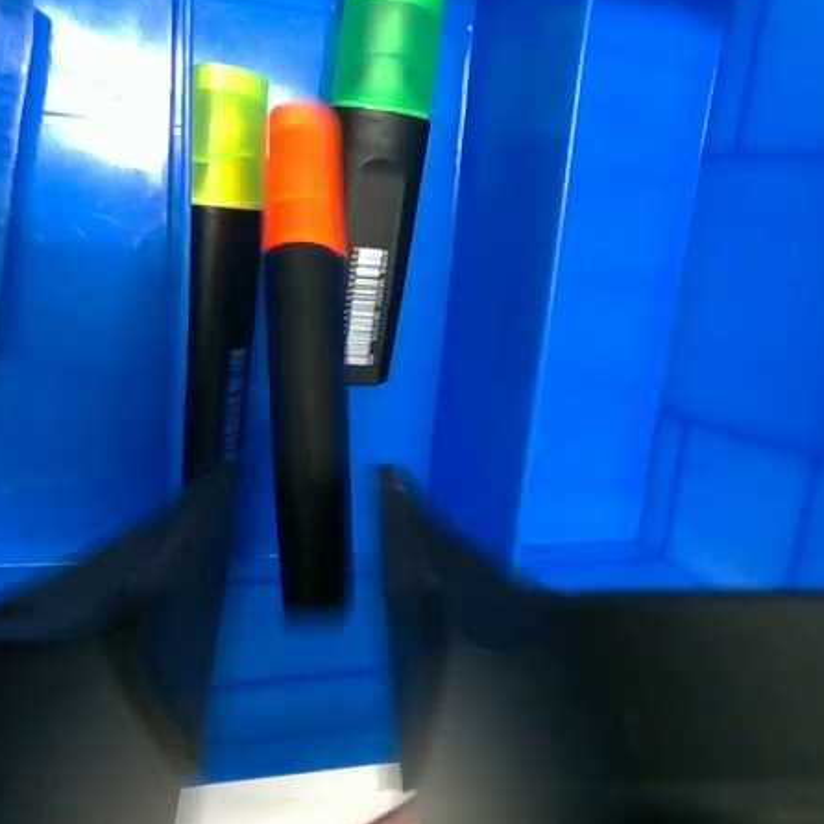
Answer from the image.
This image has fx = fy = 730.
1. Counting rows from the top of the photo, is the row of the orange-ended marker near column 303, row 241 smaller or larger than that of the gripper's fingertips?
The row number is smaller for the orange-ended marker near column 303, row 241.
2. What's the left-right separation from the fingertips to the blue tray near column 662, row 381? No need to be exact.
About 12 cm to the right.
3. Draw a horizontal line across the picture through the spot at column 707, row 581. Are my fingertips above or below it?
The fingertips appear above the spot at column 707, row 581 in the picture.
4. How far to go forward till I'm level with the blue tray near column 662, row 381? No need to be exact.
7 cm.
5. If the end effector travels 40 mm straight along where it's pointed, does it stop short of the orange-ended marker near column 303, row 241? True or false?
false
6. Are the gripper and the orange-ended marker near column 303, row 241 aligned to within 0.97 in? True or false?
false
